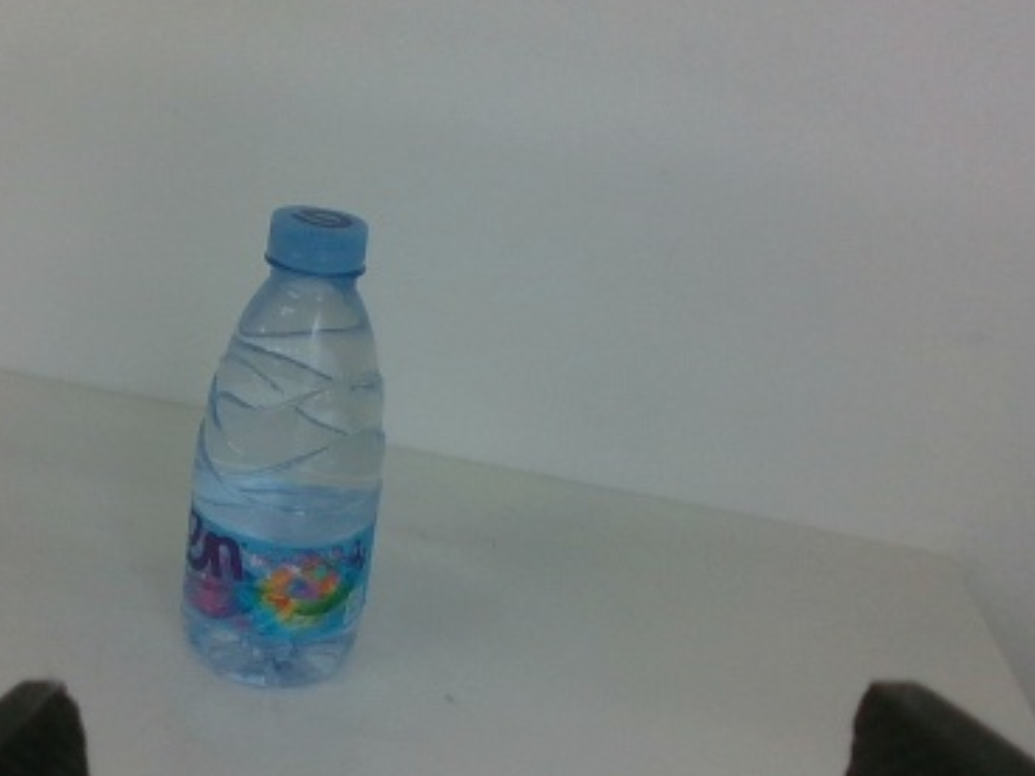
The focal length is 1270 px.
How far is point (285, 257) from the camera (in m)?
0.408
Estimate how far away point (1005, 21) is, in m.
0.572
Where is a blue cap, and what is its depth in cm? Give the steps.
Pixel: (316, 237)
Endpoints: (272, 235), (364, 247)
Apparent size = √((364 − 272)² + (247 − 235)²) = 93 px
True size ≈ 3.0 cm
Depth = focal length × true size ÷ apparent size = 1270 × 3.0 ÷ 93 = 41.0 cm
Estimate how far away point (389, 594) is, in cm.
53.7
